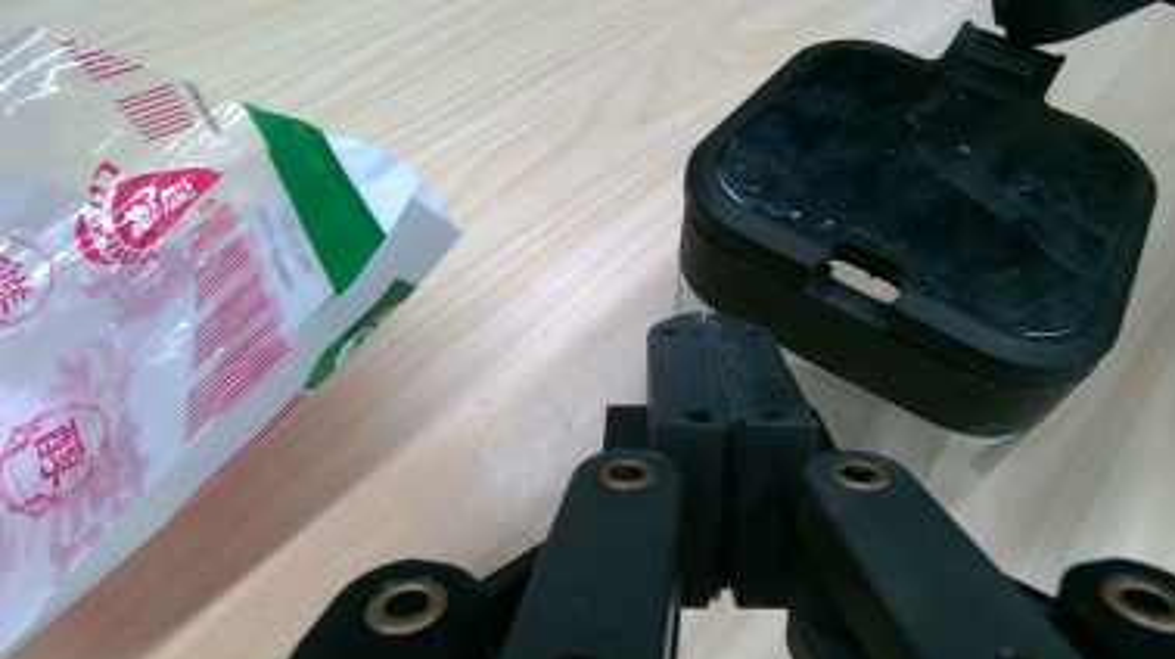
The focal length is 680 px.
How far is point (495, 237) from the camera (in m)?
0.228
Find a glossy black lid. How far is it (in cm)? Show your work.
Pixel: (915, 188)
Edges: (734, 109), (1126, 306)
Size in pixels = √((1126 - 734)² + (306 - 109)²) = 439 px
True size ≈ 7.3 cm
Distance = focal length · true size / size in pixels = 680 · 7.3 / 439 = 11.3 cm
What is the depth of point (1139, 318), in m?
0.225
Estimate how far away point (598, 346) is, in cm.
20.3
